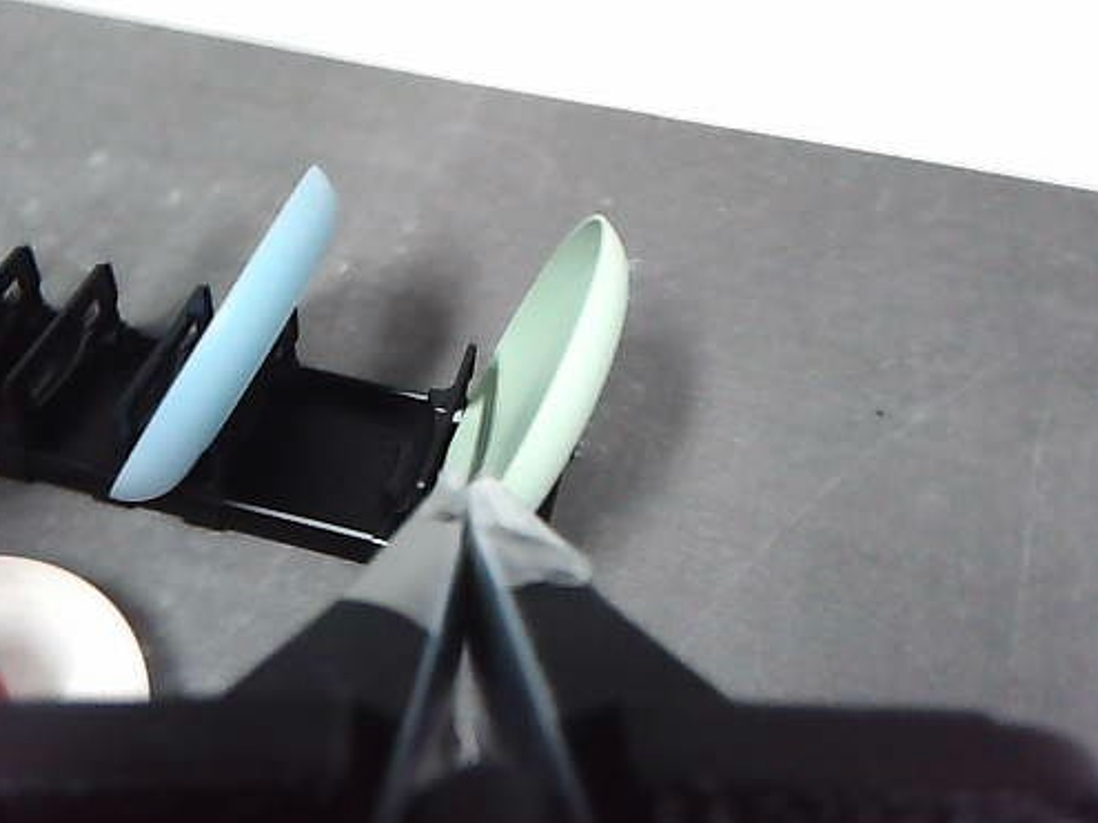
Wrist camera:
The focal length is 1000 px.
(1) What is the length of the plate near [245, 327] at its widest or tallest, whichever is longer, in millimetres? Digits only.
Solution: 177
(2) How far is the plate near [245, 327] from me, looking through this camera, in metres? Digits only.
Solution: 0.434
